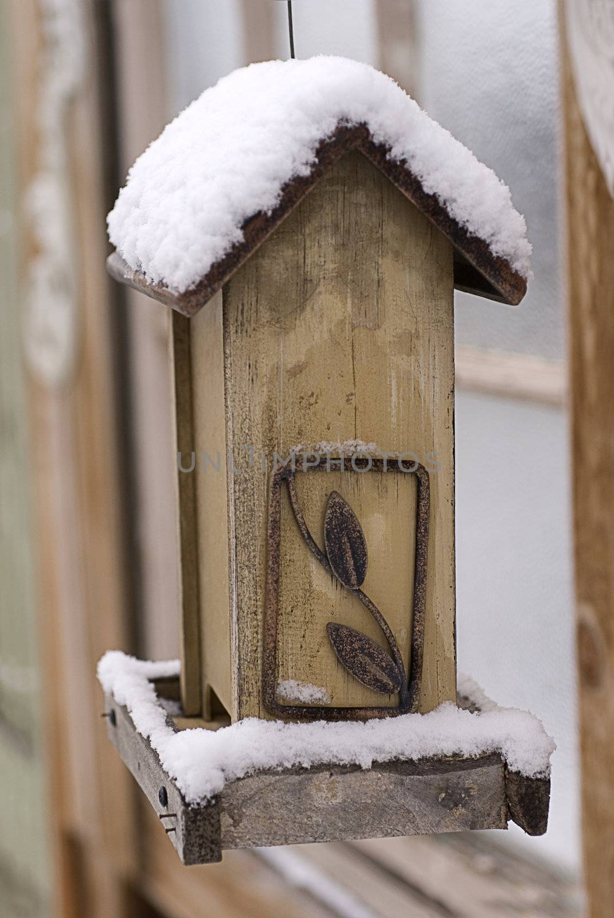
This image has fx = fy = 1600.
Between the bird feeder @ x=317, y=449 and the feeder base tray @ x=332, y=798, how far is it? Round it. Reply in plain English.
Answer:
Just about 14 centimeters.
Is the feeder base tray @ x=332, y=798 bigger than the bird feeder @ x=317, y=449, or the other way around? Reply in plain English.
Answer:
The bird feeder.
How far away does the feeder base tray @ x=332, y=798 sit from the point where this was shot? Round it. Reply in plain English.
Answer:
Somewhere near 64 centimeters.
